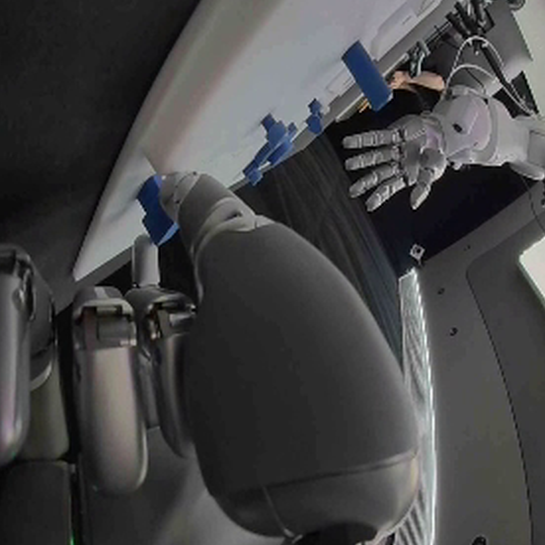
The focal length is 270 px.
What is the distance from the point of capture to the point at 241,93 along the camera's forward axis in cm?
9.1

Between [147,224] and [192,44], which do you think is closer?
[192,44]

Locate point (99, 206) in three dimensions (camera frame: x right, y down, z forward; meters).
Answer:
(-0.083, -0.026, 0.109)

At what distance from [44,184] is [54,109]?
0.097 ft

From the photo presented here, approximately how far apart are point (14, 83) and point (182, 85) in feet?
0.17

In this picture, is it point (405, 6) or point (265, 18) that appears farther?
point (405, 6)

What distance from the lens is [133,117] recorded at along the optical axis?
0.275 feet

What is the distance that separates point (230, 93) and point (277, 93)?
49 mm

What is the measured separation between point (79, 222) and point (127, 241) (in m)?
0.07

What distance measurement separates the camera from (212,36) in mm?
66

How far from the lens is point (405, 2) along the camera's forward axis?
0.19m

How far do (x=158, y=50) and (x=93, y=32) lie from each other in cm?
2.6

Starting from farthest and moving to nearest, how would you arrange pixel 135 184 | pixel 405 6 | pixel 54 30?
pixel 405 6, pixel 135 184, pixel 54 30

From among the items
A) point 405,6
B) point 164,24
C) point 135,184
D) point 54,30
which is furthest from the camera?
point 405,6

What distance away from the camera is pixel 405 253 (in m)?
3.23

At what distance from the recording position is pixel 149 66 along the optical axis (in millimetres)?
69

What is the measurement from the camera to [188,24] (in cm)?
6.6

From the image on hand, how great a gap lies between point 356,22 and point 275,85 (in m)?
0.06

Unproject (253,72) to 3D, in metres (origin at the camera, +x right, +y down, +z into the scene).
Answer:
(-0.004, -0.055, 0.082)

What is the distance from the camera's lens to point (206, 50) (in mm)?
68

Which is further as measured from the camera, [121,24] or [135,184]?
[135,184]

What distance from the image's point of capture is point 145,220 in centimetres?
12.8

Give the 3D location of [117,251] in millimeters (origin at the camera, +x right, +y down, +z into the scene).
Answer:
(-116, -12, 177)
